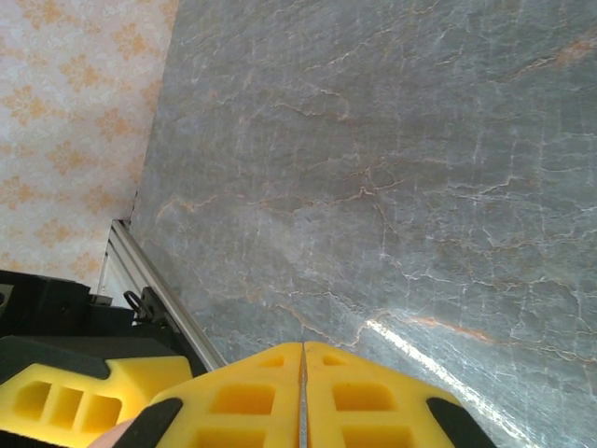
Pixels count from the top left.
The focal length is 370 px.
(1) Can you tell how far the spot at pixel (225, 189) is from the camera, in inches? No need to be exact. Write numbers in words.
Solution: Seventeen inches.
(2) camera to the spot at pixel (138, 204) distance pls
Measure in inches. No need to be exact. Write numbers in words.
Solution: Twenty-four inches.
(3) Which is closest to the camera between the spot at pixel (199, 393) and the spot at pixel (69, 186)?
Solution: The spot at pixel (199, 393).
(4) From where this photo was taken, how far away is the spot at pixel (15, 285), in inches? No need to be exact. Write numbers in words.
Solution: Five inches.
